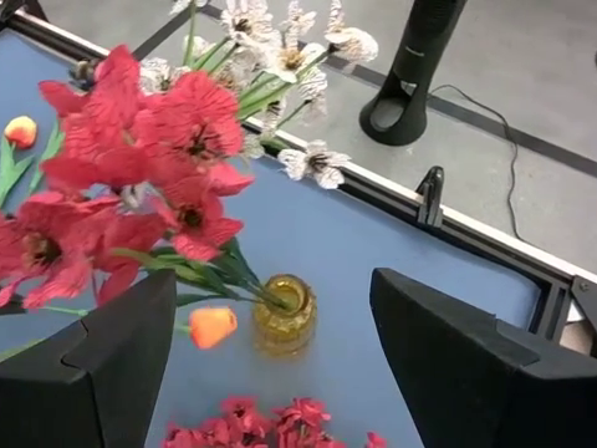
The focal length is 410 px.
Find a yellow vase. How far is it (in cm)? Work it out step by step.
Location: (285, 325)
Opposite edges: (253, 314), (316, 314)
Apparent size = 316 - 253 = 63 px
Real size ≈ 5.2 cm
Depth = focal length · real size / apparent size = 410 · 5.2 / 63 = 33.8 cm
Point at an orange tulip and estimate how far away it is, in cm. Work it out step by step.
Location: (21, 126)
Opposite edges: (12, 142), (33, 121)
Apparent size = √((33 - 12)² + (142 - 121)²) = 30 px
Real size ≈ 3.9 cm
Depth = focal length · real size / apparent size = 410 · 3.9 / 30 = 53.3 cm
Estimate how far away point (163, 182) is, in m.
0.140
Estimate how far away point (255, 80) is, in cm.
21.8
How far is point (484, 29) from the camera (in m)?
1.908
